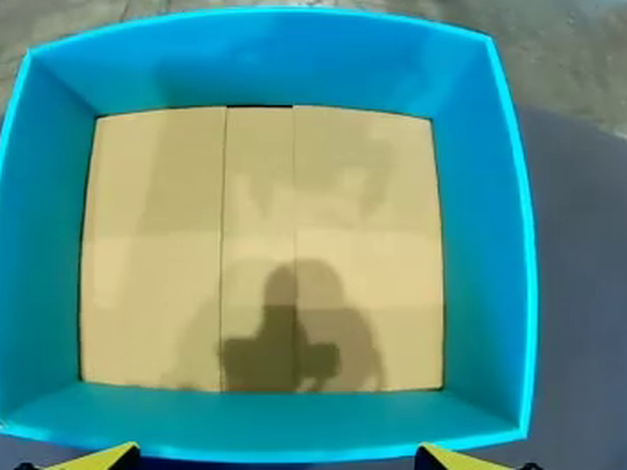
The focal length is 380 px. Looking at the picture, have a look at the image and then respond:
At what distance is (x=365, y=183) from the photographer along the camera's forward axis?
361mm

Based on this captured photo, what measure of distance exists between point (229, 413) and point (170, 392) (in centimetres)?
8.1

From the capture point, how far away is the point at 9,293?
208 millimetres

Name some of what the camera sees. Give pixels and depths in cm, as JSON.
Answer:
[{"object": "shoebox", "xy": [268, 33], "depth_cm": 26.2}]

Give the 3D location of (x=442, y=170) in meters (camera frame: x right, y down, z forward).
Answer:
(0.128, -0.068, 0.361)

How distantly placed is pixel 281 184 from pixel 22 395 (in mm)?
289

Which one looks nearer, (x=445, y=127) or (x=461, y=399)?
(x=461, y=399)

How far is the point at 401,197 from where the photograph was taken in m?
0.36

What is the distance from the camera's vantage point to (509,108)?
9.52 inches

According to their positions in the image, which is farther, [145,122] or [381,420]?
[145,122]

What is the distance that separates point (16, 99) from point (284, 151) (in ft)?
0.81

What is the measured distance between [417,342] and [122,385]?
285 millimetres

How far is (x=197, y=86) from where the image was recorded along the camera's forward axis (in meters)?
0.33

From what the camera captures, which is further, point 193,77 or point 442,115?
point 442,115

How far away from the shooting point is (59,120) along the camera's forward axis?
10.91 inches

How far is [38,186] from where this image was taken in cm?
25.1

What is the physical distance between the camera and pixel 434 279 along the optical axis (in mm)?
352

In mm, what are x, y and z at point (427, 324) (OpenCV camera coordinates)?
(111, 82, 343)
